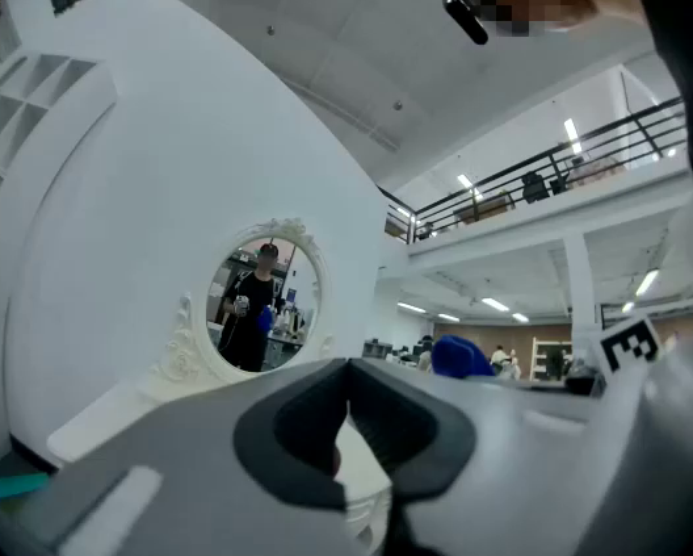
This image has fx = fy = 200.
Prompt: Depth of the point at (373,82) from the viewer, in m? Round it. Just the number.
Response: 2.92

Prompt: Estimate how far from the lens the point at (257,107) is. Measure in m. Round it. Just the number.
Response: 0.79

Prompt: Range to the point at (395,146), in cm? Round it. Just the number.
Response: 429

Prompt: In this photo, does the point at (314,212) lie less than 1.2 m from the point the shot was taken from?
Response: yes

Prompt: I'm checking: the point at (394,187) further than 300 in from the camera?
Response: no

